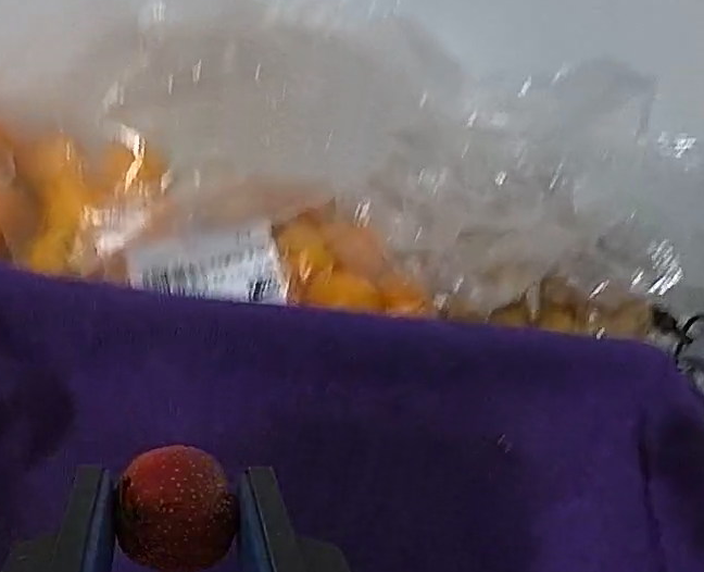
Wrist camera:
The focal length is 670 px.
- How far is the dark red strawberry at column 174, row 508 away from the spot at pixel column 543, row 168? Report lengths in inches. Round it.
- Somewhere around 10 in.
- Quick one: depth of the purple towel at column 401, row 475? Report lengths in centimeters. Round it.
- 24 cm.
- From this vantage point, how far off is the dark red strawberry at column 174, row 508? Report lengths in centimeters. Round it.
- Maybe 11 cm.
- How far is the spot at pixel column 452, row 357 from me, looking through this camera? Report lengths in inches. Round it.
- Depth: 10 in.
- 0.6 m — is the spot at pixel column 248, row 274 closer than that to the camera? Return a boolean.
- True
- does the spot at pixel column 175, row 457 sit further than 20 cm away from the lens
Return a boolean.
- False
